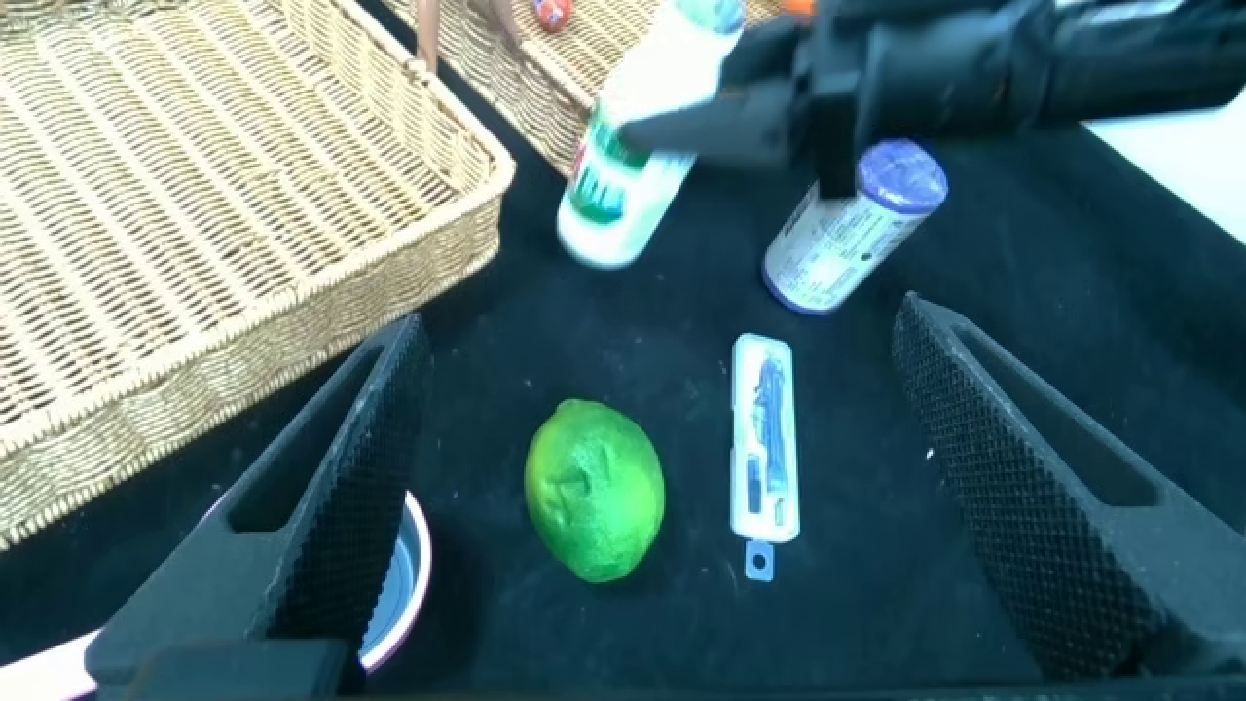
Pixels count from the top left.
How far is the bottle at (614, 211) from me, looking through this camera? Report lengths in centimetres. 30 cm.
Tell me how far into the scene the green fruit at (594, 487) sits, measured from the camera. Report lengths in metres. 0.27 m.
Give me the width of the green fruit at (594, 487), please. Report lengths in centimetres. 6 cm.
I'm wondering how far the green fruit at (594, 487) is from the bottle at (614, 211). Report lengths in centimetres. 13 cm.
